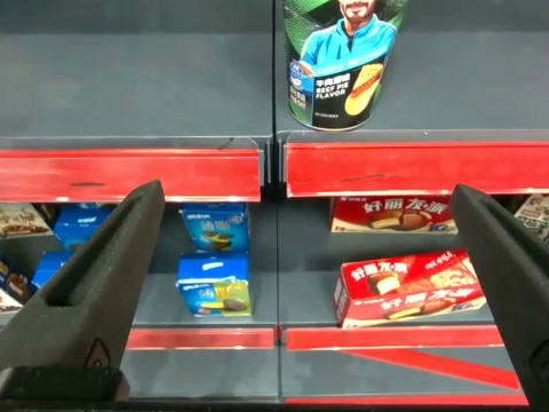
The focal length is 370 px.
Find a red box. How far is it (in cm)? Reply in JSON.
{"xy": [392, 290], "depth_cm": 54.5}
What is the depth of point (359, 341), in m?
0.631
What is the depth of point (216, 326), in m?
0.614
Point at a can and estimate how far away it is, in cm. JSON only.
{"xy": [339, 30], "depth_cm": 22.7}
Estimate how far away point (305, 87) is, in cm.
26.0
